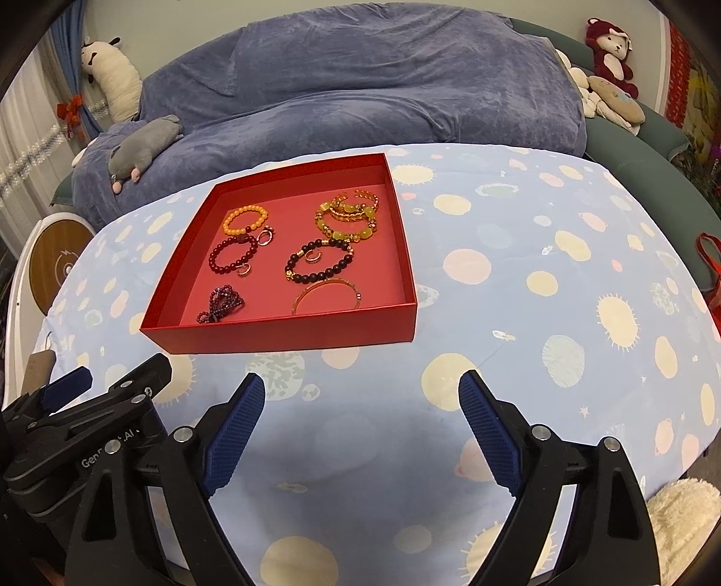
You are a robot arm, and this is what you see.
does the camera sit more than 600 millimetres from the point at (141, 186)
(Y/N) Y
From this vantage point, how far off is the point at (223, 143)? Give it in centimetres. 78.0 centimetres
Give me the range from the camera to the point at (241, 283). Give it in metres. 0.276 metres
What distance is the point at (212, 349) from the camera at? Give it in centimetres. 22.0 centimetres
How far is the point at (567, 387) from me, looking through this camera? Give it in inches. 6.7 inches
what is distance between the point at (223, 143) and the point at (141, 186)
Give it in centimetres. 40.0 centimetres
